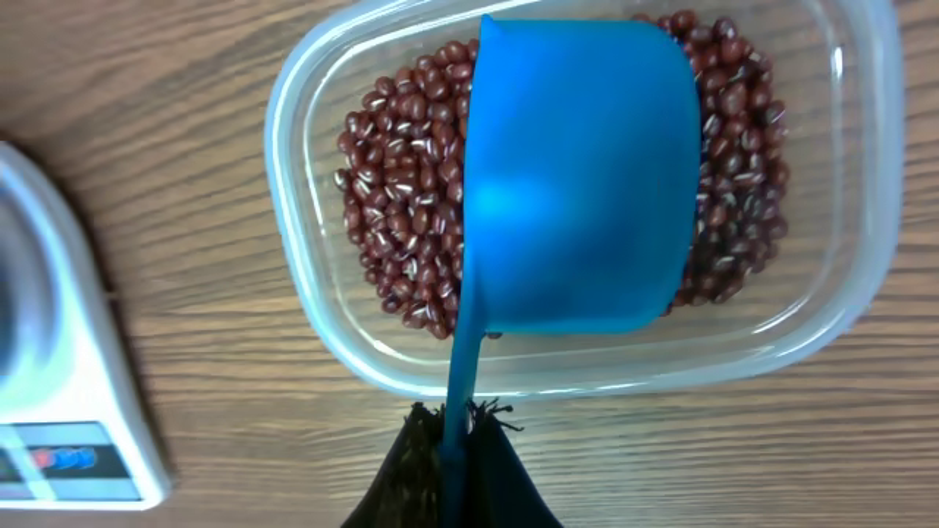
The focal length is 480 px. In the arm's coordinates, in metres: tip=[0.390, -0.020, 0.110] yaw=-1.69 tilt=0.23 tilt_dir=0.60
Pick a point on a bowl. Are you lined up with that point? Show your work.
Bowl: pixel (829, 38)
Where the gripper would land: (508, 275)
Error right in the image: about 0.110 m
Error up in the image: about 0.094 m
Image right, in the arm's axes = (cos(yaw), sin(yaw)) = (cos(-1.69), sin(-1.69)) = (-0.119, -0.993)
Image up, in the arm's axes = (-sin(yaw), cos(yaw)) = (0.993, -0.119)
Move = error right * image right + error up * image up = 0.110 * (-0.119, -0.993) + 0.094 * (0.993, -0.119) = (0.080, -0.120) m
New position = tip + move = (0.390, -0.020) + (0.080, -0.120) = (0.470, -0.140) m
Distance to move = sqrt(0.080^2 + (-0.120)^2) = 0.144 m
Lined up (within 0.02 m)? 0.144 >= 0.02, so no
